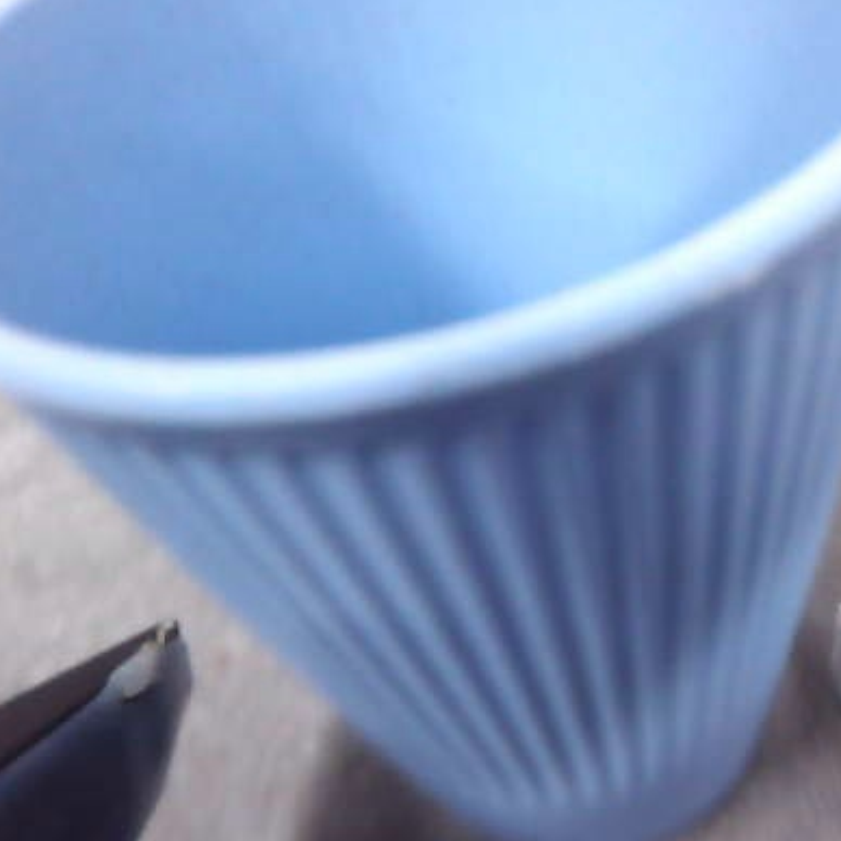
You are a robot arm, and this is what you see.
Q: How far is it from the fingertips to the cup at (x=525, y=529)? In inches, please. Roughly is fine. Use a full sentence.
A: The gap from the gripper tips to the cup at (x=525, y=529) is around 3 inches.
